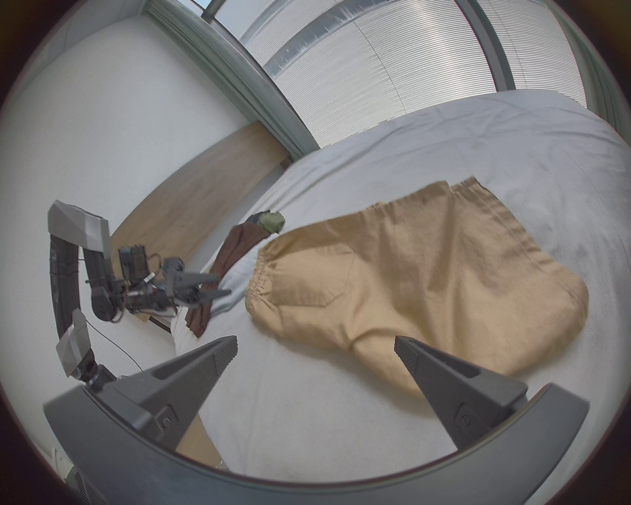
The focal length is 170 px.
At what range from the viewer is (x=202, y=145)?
87.5cm

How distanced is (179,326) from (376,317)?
0.774 meters

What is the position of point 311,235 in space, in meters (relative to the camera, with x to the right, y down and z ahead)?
(-0.006, -0.033, 0.324)

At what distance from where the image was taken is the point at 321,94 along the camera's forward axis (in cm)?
90.8

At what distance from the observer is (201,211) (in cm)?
83.1

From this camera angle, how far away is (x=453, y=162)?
268 millimetres

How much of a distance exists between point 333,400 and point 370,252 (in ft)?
0.657

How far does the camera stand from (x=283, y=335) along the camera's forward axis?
234 mm

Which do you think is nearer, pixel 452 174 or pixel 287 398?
pixel 287 398

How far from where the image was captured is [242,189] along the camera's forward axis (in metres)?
1.017

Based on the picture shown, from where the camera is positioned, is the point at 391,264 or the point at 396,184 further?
the point at 396,184

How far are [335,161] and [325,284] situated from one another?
2.104ft

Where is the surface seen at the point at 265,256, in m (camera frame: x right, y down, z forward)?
(-0.107, 0.008, 0.361)

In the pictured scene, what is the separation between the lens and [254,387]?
8.34 inches

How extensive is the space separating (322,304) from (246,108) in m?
1.536

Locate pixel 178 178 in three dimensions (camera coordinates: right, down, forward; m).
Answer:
(-0.752, -0.408, 0.739)

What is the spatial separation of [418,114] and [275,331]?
1.025 m

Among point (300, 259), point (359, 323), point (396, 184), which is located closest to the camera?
point (359, 323)

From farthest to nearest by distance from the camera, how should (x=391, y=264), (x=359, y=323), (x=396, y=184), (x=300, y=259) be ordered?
(x=396, y=184) > (x=300, y=259) > (x=391, y=264) > (x=359, y=323)

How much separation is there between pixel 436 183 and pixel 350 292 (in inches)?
7.44

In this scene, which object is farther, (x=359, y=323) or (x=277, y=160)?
(x=277, y=160)

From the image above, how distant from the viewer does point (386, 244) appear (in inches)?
8.73

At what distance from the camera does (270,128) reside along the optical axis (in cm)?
112.5
